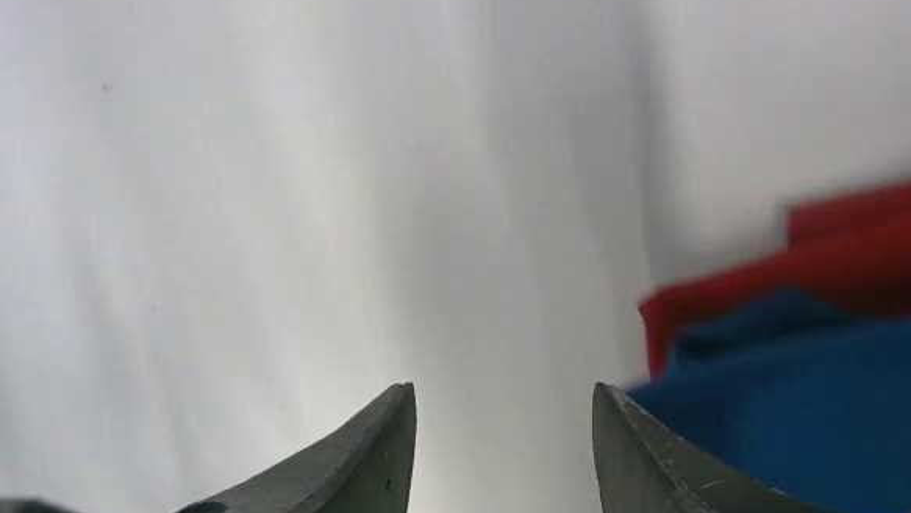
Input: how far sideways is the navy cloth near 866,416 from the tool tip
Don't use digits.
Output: Right by eleven centimetres.
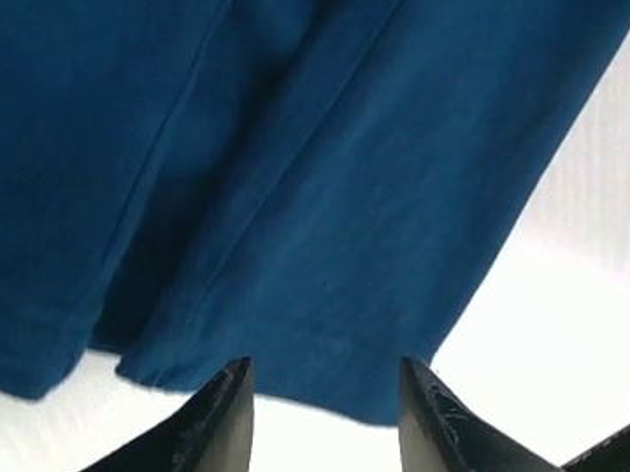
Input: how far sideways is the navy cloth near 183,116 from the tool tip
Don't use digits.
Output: Left by three centimetres.
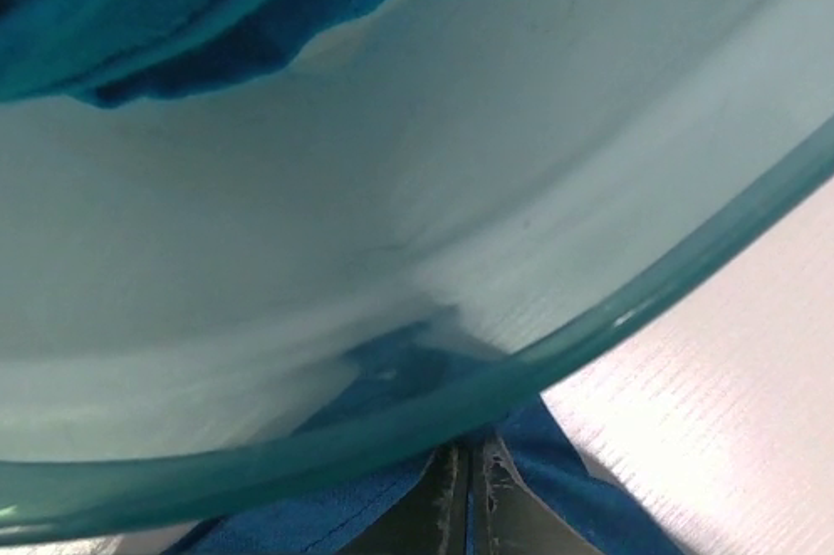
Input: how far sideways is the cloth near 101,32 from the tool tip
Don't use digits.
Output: Left by three centimetres.
